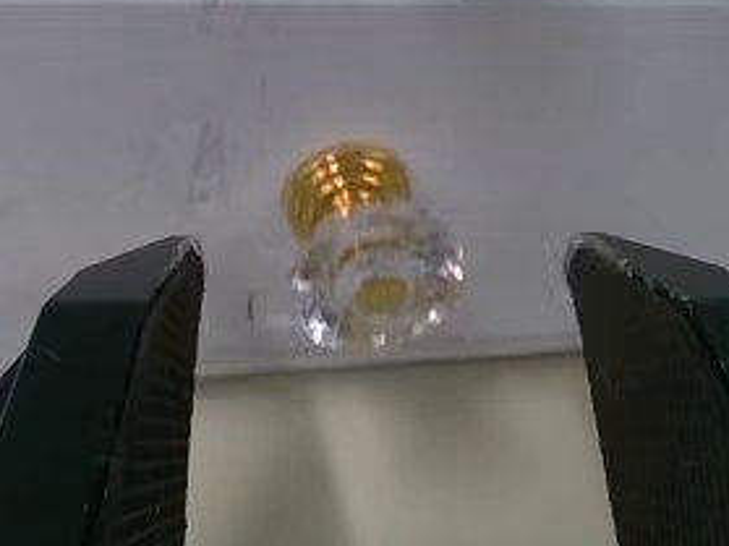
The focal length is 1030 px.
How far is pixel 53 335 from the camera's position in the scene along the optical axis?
72mm

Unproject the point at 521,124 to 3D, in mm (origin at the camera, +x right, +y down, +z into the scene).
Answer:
(17, -16, 110)

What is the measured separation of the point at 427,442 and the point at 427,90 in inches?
1.88

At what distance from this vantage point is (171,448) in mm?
76

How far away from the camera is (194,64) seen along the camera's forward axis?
0.314 feet

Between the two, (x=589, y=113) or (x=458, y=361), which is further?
(x=458, y=361)

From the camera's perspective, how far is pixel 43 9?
0.09 meters

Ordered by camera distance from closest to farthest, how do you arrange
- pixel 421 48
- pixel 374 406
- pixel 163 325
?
pixel 163 325 → pixel 421 48 → pixel 374 406

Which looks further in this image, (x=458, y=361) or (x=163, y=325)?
(x=458, y=361)

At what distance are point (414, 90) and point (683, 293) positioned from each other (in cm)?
3.8

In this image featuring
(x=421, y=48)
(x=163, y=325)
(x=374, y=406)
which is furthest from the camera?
(x=374, y=406)

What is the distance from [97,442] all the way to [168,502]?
1.3 cm

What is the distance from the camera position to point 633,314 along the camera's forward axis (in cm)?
8.4

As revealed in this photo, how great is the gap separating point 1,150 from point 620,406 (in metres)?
0.06

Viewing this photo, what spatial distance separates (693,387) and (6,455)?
0.152ft

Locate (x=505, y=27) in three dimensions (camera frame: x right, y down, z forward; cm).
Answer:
(1.4, -2.4, 10.1)

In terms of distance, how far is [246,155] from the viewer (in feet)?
0.34

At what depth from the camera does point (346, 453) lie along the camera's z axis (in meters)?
0.13

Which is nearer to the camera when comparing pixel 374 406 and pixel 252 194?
pixel 252 194

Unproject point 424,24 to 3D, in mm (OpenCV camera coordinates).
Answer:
(6, -24, 99)

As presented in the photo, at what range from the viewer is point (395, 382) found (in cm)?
13.6

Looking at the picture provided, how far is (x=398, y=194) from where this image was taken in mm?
109

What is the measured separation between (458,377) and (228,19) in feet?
0.21
